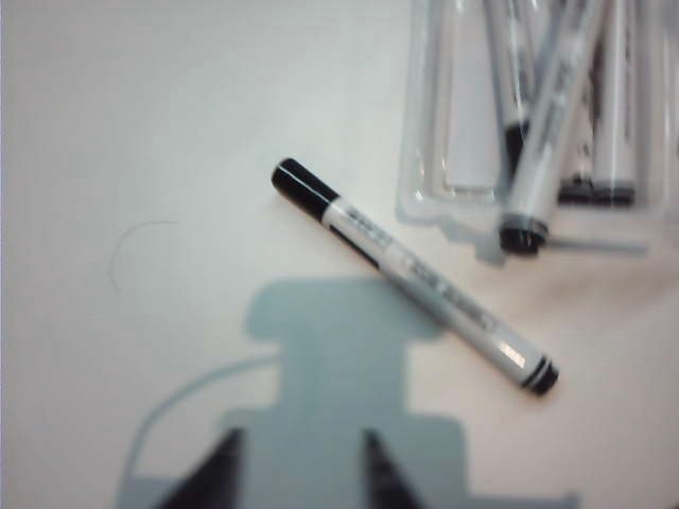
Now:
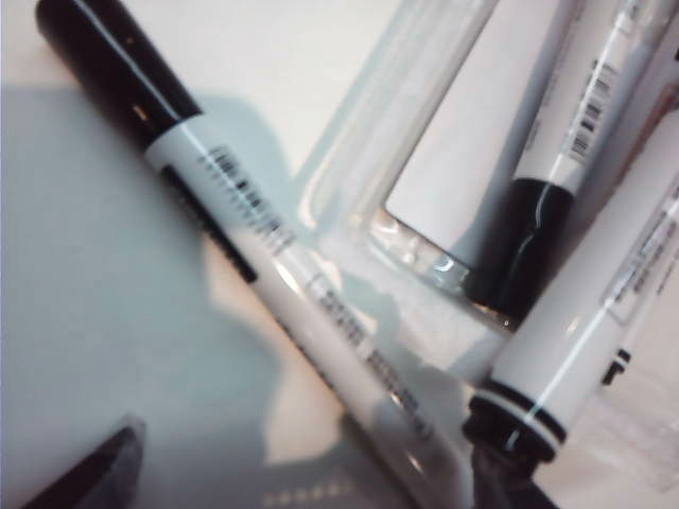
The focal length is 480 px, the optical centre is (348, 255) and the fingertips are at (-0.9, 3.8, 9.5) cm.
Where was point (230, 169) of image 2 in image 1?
[355, 216]
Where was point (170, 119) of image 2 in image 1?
[325, 203]
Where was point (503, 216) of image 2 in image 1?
[506, 153]
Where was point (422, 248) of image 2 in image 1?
[475, 197]
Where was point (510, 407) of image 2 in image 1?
[517, 225]
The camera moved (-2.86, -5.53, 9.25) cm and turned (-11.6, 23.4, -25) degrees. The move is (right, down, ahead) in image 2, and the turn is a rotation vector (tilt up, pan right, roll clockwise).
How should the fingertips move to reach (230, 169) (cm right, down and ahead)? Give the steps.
Match in image 1: (355, 216)
Lens distortion: small
Without the rotation = (355, 216) rotated by (11.6, -23.4, 25) degrees = (193, 72)
Shift in y = 72 - 169 = -97 px
Pixels from centre = 72 - 255 = -183 px
Depth = (focal length * move down - pixels from centre * move ahead) / shift = (480 * (-5.53) - (-183) * 9.25) / (-97) = (-2654.4 - (-1692.75)) / (-97) = -961.65 / (-97) = 9.9 cm
Right of the camera = (x - centre x) * depth / focal length = (230 - 348) * 9.9 / 480 = -2.4 cm
Down from the camera = (y - centre y) * depth / focal length = (169 - 255) * 9.9 / 480 = -1.8 cm
From the fingertips = (right, down, depth) - fingertips = (-2.4, -1.8, 9.9) - (-0.9, 3.8, 9.5) = (-1.5, -5.6, 0.4) cm
Would closing now pinch that exact spot? no
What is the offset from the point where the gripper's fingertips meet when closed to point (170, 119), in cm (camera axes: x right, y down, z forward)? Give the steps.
Match in image 1: (325, 203)
Lens distortion: small
Without the rotation = (325, 203) rotated by (11.6, -23.4, 25) degrees = (165, 40)
Shift in y = 40 - 119 = -79 px
Pixels from centre = 40 - 255 = -215 px
Depth = (focal length * move down - pixels from centre * move ahead) / shift = (480 * (-5.53) - (-215) * 9.25) / (-79) = (-2654.4 - (-1988.75)) / (-79) = -665.65 / (-79) = 8.4 cm
Right of the camera = (x - centre x) * depth / focal length = (170 - 348) * 8.4 / 480 = -3.1 cm
Down from the camera = (y - centre y) * depth / focal length = (119 - 255) * 8.4 / 480 = -2.4 cm
From the fingertips = (right, down, depth) - fingertips = (-3.1, -2.4, 8.4) - (-0.9, 3.8, 9.5) = (-2.2, -6.2, -1.1) cm
Would closing now pinch that exact spot? no
